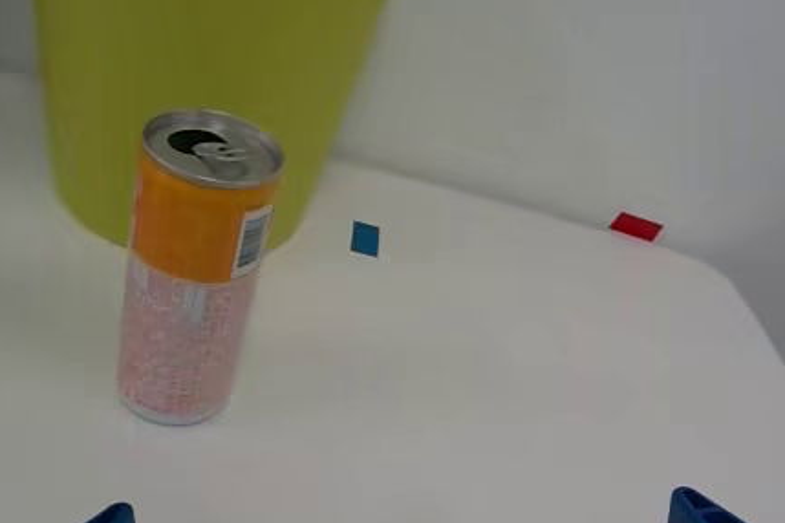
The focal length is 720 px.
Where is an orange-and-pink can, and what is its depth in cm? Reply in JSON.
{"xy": [204, 203], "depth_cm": 25.1}
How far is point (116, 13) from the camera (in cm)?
32.1
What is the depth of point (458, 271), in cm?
50.1
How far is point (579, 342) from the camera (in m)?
0.481
